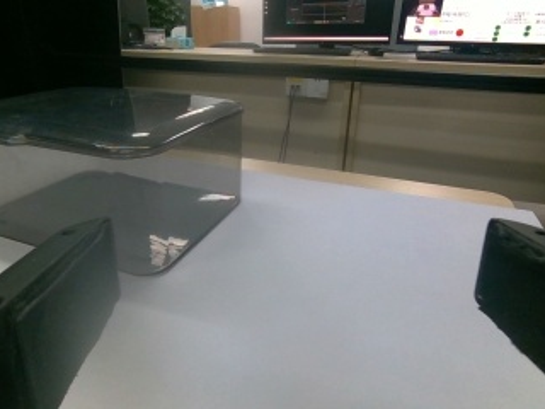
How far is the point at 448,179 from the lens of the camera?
1.498 m

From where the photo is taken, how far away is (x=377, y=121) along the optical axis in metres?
1.492

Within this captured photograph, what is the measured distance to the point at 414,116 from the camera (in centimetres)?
144.1

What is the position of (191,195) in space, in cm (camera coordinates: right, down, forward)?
(-6.4, -0.8, 29.3)

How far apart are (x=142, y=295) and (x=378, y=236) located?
0.674ft

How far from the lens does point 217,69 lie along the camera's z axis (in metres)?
1.481

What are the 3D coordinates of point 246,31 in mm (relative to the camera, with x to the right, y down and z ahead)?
(-262, -1711, 3640)

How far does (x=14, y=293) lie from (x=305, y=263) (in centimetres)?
25.0

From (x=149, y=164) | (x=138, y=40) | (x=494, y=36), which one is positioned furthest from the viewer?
(x=138, y=40)

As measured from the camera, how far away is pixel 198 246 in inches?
12.38

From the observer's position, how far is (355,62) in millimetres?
1384

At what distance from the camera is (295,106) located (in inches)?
60.36

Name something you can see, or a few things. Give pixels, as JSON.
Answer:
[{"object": "long desk", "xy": [430, 69]}]

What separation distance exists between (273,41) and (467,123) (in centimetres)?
97.5

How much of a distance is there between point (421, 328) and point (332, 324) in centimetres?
5.5

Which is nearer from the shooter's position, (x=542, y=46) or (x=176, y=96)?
(x=176, y=96)

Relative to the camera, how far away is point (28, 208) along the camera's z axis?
285 millimetres
